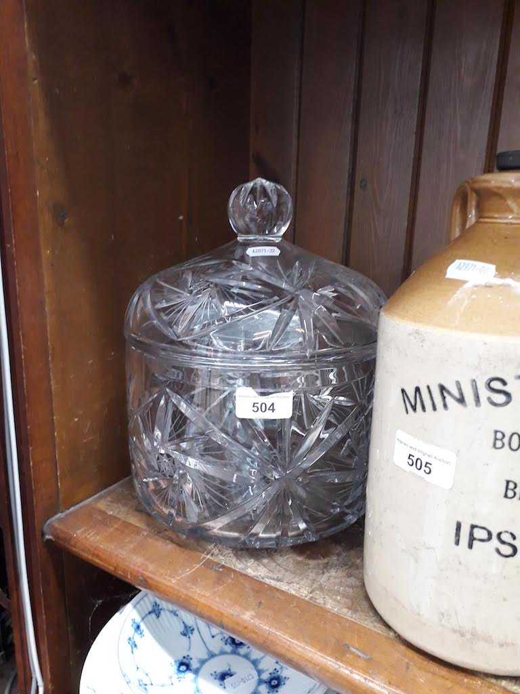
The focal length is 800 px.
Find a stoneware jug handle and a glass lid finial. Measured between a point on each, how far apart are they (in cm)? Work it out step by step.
Stoneware jug handle: at (463, 209), depth ≈ 45.9 cm
Glass lid finial: at (259, 210), depth ≈ 58.8 cm
Offset across the image ≈ 12.0 cm
Depth offset = 58.8 − 45.9 = 12.9 cm
Total distance = √(offset across the image² + depth offset²) = √(12.0² + 12.9²) = 17.6 cm
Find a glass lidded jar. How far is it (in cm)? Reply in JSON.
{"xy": [252, 383], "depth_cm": 52.8}
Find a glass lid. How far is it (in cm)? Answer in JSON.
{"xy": [256, 297], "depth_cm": 55.6}
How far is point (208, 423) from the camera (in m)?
0.548
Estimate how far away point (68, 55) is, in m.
0.518
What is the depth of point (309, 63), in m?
0.622
